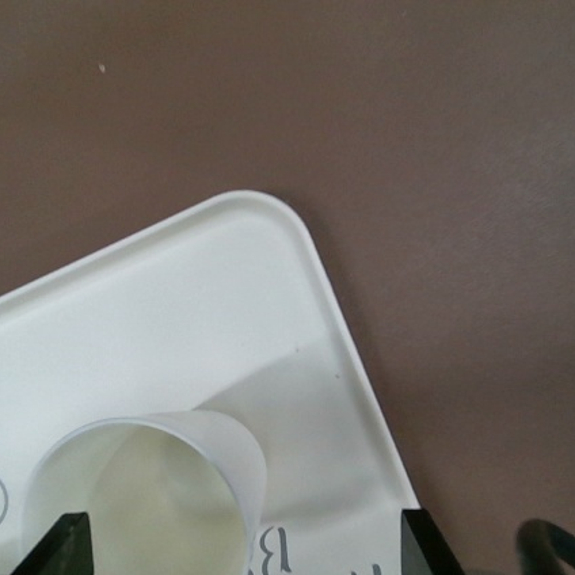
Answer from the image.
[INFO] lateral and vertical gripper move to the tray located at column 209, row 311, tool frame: left: 0.021m / up: 0.058m
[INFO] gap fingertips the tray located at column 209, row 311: 0.108m
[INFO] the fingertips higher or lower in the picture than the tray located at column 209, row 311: lower
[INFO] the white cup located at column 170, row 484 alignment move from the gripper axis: left: 0.039m / down: 0.022m
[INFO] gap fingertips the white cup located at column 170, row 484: 0.088m
